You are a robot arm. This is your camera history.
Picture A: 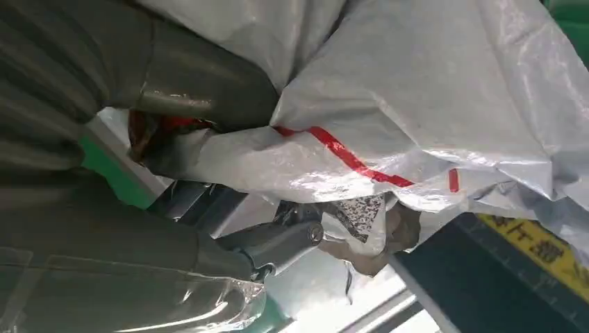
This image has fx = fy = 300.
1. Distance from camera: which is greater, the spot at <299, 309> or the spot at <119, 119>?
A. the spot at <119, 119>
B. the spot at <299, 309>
B. the spot at <299, 309>
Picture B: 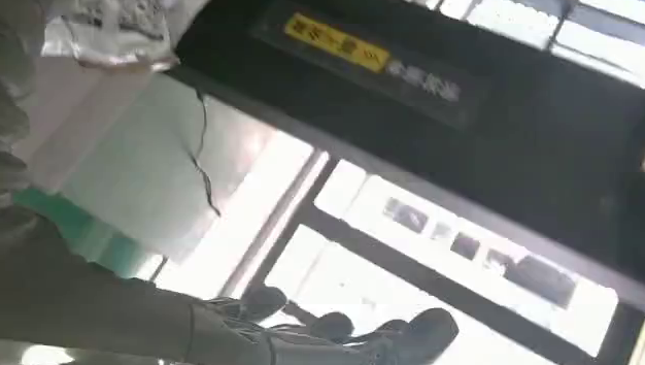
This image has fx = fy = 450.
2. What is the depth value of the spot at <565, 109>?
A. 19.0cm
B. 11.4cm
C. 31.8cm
C. 31.8cm
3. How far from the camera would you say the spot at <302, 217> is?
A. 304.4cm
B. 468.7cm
A. 304.4cm
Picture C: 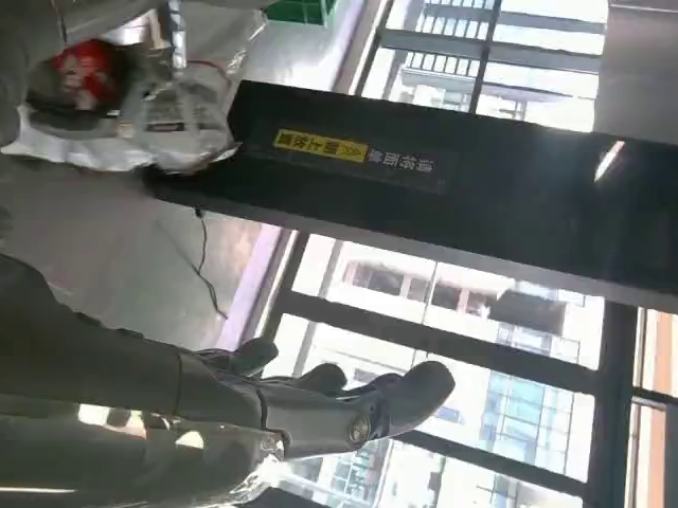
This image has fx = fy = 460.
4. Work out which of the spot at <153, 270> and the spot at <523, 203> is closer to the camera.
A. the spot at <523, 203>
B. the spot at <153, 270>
A. the spot at <523, 203>
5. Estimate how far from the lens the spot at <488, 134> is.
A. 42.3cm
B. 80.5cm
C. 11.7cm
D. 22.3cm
A. 42.3cm
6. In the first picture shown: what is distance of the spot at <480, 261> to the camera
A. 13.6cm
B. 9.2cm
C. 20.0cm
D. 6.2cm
C. 20.0cm
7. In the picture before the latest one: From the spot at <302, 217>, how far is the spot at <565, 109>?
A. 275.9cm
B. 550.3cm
A. 275.9cm
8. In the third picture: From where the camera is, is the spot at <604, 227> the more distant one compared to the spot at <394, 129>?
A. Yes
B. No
B. No
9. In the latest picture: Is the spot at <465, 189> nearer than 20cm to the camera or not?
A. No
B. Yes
A. No
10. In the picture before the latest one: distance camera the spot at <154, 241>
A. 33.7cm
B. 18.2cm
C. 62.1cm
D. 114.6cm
C. 62.1cm
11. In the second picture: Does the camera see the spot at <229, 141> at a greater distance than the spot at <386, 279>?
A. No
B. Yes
A. No
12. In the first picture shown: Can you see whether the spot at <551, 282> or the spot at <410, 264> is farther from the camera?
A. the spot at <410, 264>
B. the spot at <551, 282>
A. the spot at <410, 264>
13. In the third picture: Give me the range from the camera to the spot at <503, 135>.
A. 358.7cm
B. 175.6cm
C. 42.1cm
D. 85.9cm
C. 42.1cm
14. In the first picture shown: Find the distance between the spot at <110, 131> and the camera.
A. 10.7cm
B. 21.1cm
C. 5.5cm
B. 21.1cm
